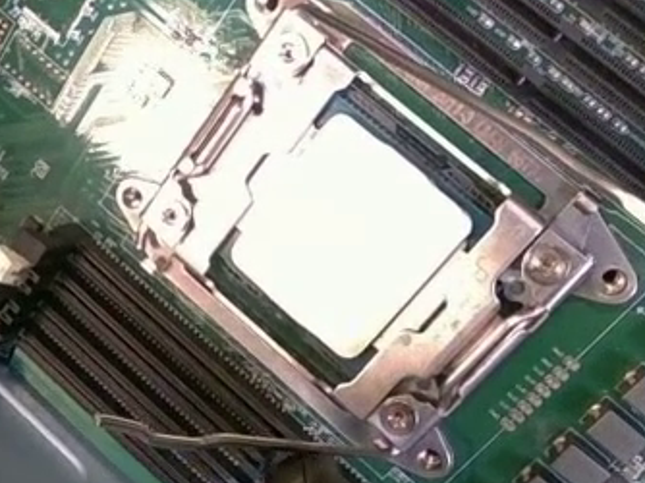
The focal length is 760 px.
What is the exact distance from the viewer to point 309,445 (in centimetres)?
16.4

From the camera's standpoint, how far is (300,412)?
0.183 metres

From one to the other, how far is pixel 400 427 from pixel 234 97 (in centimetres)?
8.2

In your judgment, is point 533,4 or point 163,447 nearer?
point 533,4

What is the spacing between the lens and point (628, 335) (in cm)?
16.3

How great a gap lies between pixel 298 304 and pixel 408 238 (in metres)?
0.029

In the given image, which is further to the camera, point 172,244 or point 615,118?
point 172,244

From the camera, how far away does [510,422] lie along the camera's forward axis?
17.1cm

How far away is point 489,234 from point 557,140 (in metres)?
0.023

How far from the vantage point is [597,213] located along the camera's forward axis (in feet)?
0.524

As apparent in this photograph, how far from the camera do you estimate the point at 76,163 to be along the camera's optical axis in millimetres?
188

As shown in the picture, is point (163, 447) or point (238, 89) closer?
point (238, 89)

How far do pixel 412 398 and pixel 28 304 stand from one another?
0.326ft

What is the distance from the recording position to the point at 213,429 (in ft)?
0.612

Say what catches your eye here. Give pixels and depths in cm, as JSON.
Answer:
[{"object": "socket", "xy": [532, 248], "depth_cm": 15.9}]

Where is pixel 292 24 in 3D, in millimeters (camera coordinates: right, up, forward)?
(-7, 46, 165)

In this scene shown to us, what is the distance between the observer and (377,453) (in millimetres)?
177

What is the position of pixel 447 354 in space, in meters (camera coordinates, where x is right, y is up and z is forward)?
(0.026, -0.024, 0.166)
